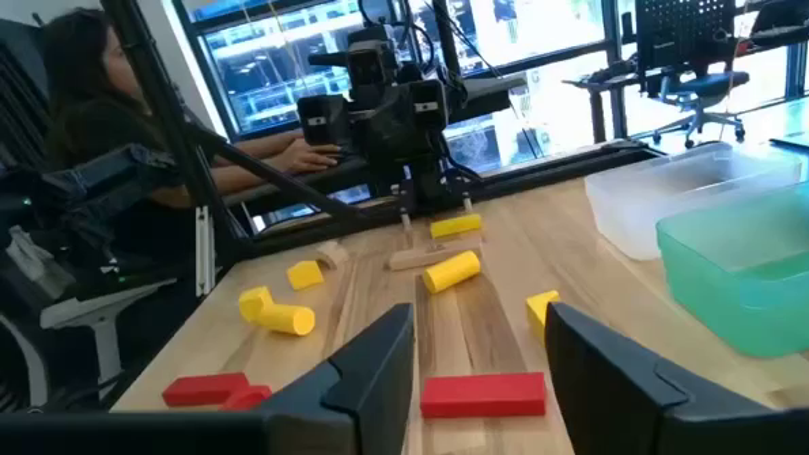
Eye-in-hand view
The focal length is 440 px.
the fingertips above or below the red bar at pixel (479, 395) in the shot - above
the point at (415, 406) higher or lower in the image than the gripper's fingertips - lower
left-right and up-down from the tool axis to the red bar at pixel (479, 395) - right by 1.4 cm; down by 15.6 cm
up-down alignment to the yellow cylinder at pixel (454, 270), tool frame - down by 14.3 cm
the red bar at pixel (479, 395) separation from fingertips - 22.7 cm
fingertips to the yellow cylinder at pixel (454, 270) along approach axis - 35.8 cm
